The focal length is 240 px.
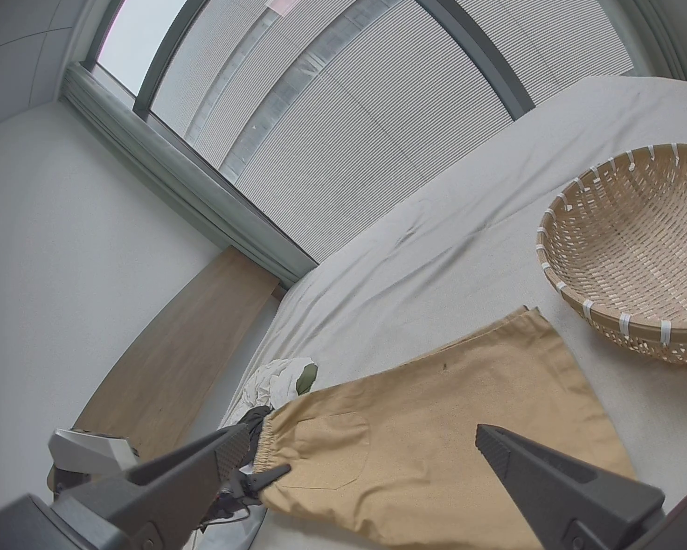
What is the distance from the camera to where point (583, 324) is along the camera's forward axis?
0.172 m

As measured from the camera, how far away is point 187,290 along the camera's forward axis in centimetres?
110.0

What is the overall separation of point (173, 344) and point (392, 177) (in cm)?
127.9

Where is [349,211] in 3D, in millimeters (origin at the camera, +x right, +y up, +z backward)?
(28, 347, -1316)

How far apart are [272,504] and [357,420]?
0.607 feet

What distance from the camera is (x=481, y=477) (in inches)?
5.72

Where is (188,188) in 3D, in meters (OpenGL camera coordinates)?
(-0.875, 0.504, -1.224)

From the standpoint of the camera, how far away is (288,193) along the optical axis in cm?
134.2

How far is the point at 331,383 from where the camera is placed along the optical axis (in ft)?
1.532

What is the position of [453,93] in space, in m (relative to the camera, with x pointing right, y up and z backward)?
(0.473, 0.840, -0.900)

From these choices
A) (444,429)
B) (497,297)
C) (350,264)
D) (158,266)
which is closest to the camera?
(444,429)

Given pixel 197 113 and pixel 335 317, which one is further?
pixel 197 113

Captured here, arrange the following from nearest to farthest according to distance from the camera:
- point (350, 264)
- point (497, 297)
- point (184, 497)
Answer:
point (184, 497) → point (497, 297) → point (350, 264)

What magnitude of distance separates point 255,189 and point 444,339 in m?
1.378

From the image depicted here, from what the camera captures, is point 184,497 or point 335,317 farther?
point 335,317

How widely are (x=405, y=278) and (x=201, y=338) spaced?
97.0 centimetres

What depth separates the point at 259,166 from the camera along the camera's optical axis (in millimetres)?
1289

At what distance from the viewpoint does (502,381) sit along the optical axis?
203 mm

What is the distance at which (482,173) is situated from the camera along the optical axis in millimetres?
627

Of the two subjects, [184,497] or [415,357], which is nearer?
[184,497]

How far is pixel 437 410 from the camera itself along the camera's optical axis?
0.240m

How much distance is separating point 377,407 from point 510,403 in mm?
180

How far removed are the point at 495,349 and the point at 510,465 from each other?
21.7 centimetres
